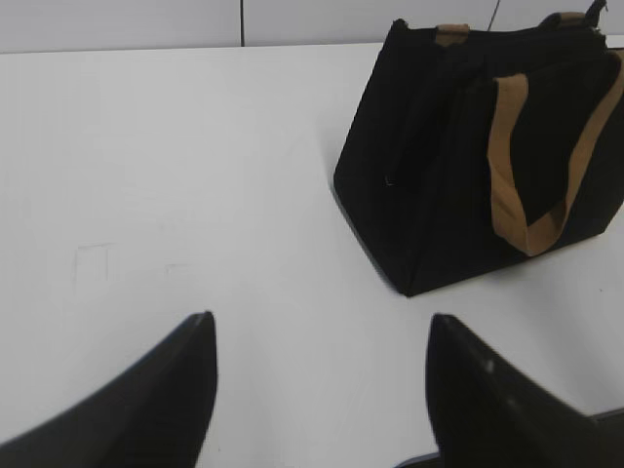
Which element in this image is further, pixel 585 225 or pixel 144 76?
pixel 144 76

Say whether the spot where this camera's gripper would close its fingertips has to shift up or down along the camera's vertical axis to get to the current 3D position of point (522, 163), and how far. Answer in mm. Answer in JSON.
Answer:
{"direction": "up", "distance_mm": 72}

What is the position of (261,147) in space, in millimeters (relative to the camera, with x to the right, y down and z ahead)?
(-63, -85, 563)

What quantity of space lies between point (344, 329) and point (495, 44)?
24.2 cm

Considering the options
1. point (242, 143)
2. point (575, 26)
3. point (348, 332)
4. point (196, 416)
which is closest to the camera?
point (196, 416)

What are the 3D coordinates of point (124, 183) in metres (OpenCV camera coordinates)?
(-0.202, -0.039, 0.510)

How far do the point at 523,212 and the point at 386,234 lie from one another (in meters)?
0.113

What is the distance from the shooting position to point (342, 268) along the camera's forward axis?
1.463 ft

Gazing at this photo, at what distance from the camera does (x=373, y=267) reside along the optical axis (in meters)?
0.448

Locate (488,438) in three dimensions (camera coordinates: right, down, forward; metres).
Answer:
(0.029, 0.037, 0.082)

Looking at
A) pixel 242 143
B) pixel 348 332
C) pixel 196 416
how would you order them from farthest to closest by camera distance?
pixel 242 143, pixel 348 332, pixel 196 416

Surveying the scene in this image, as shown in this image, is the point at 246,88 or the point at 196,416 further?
the point at 246,88

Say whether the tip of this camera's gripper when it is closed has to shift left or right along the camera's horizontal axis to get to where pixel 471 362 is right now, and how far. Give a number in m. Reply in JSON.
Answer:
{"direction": "right", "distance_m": 0.028}

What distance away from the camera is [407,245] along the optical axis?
1.266 ft

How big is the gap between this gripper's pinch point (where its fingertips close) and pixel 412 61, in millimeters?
260

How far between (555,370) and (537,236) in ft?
0.355

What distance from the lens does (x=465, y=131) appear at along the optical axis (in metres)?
0.304

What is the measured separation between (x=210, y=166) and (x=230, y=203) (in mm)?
64

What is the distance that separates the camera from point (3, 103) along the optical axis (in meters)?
0.598

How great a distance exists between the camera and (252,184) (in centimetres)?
51.8

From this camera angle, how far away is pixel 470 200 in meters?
0.348

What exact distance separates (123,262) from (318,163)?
233mm

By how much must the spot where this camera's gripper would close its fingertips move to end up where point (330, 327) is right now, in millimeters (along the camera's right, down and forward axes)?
(10, 58, 283)

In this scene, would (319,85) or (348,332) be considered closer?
(348,332)

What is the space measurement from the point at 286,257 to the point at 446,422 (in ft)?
1.158

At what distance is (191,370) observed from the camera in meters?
0.099

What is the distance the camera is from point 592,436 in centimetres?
6.9
